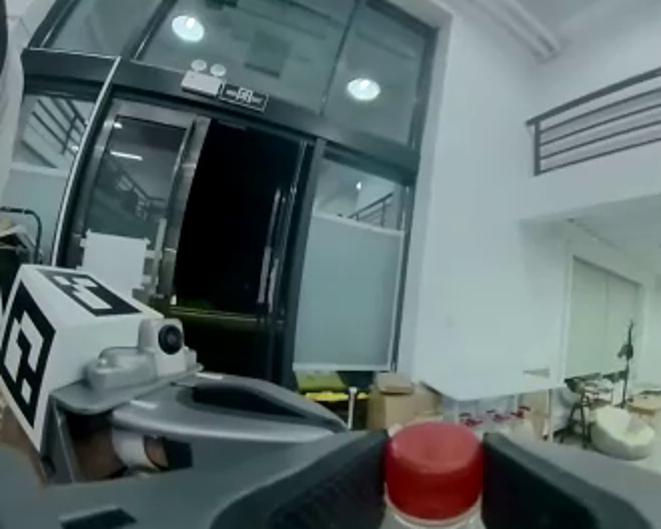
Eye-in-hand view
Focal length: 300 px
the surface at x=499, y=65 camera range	283 centimetres
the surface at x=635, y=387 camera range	367 centimetres
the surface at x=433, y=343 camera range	239 centimetres
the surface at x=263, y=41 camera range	245 centimetres
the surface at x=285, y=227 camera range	247 centimetres
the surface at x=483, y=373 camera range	250 centimetres
